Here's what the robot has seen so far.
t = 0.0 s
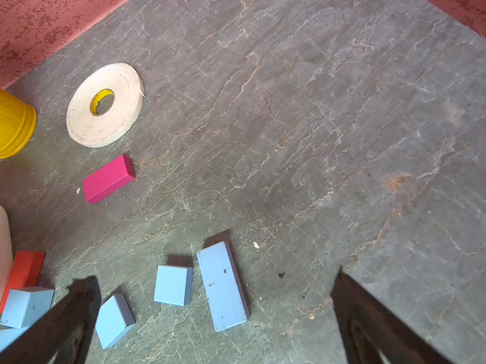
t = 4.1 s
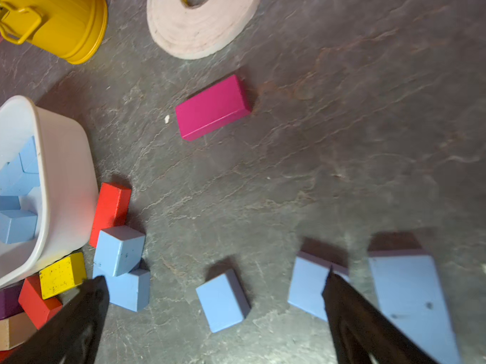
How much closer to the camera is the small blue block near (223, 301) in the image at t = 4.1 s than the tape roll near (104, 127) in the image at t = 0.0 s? 14.7 centimeters
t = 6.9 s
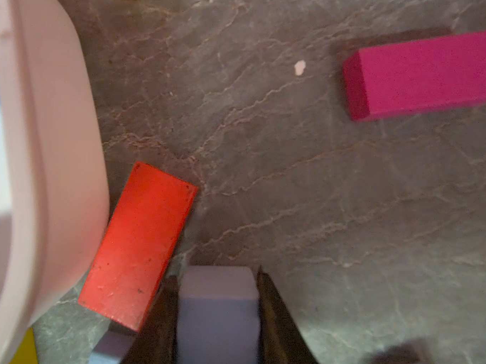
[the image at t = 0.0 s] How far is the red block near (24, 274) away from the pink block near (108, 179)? Approx. 13.6 centimeters
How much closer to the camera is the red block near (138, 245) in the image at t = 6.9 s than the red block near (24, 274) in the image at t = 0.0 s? 17.0 centimeters
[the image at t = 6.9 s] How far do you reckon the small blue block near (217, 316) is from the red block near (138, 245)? Approx. 4.2 centimeters
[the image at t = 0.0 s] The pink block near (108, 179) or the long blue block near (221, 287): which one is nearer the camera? The long blue block
